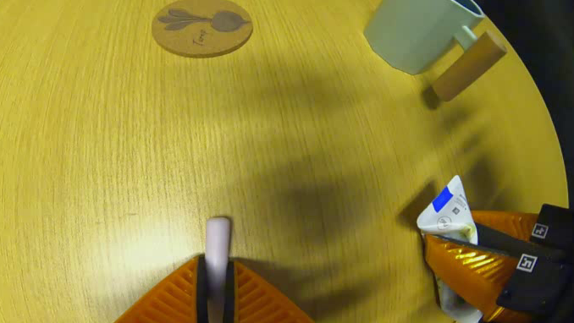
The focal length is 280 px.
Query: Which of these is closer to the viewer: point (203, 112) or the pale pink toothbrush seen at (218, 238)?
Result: Should be the pale pink toothbrush seen at (218, 238).
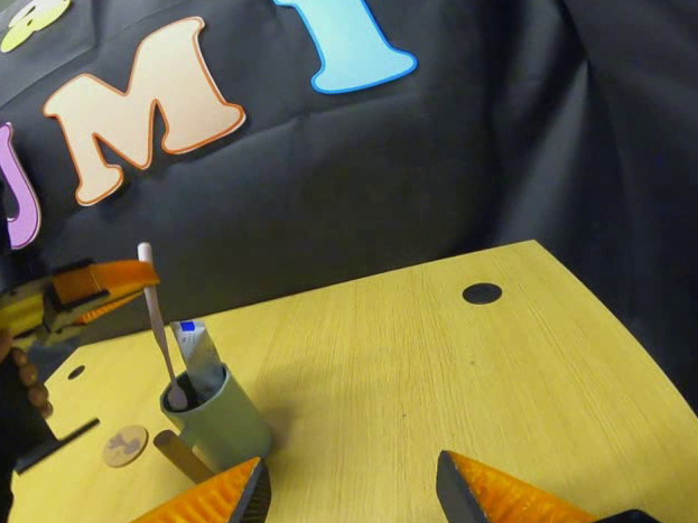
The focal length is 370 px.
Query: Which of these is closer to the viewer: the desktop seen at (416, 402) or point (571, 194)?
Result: Should be the desktop seen at (416, 402).
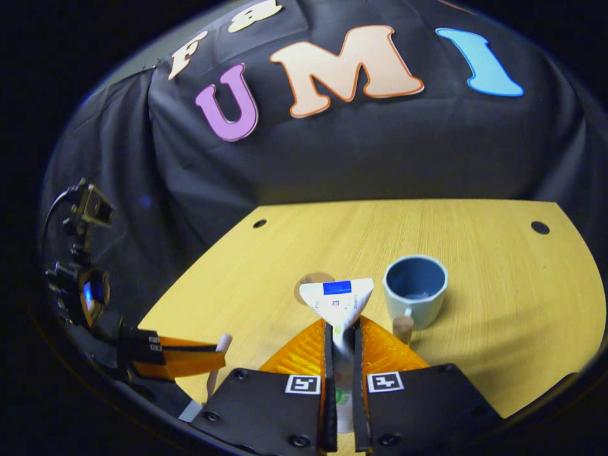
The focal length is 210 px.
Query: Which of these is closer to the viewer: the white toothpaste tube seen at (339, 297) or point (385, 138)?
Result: Should be the white toothpaste tube seen at (339, 297).
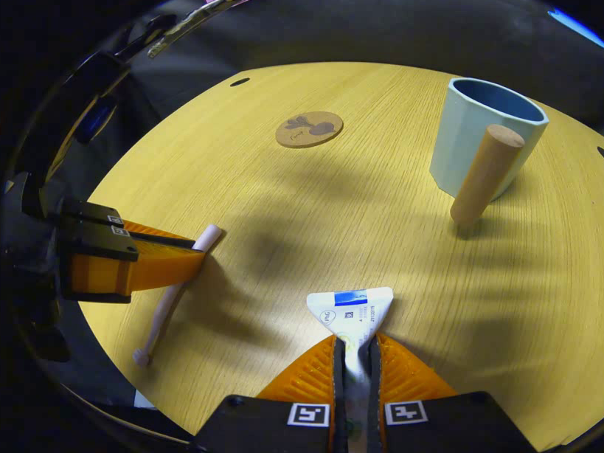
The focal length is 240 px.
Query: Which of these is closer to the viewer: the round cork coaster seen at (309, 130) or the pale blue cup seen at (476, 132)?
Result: Should be the pale blue cup.
